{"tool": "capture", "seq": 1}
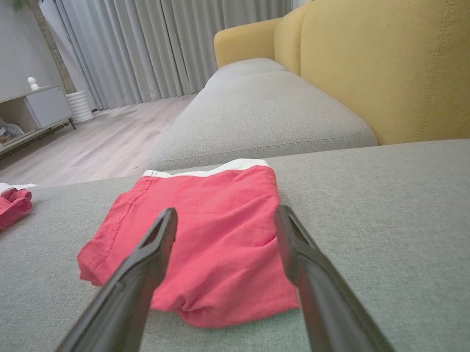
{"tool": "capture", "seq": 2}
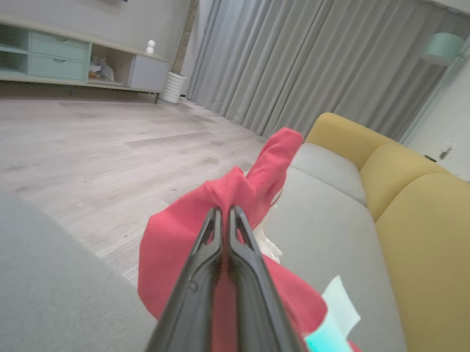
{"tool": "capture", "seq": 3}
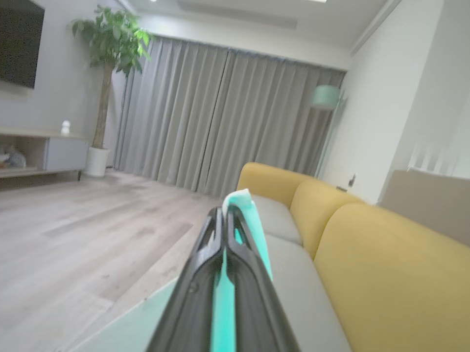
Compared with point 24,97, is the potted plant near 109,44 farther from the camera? Yep
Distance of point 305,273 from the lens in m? 0.988
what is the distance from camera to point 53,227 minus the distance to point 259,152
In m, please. -1.971
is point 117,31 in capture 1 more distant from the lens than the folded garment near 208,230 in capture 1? Yep
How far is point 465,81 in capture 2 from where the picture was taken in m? 2.075
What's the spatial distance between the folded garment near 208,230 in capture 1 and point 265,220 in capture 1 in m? 0.047
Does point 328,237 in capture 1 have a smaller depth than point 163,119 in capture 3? Yep
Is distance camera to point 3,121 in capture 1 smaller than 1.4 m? Nope
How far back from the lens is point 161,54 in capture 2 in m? 3.028
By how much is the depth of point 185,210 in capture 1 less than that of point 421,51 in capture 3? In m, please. 1.267
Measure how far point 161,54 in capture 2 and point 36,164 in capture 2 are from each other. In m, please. 2.387
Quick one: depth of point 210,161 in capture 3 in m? 3.520
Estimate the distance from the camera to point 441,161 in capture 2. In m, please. 1.700
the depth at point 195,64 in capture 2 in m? 3.696
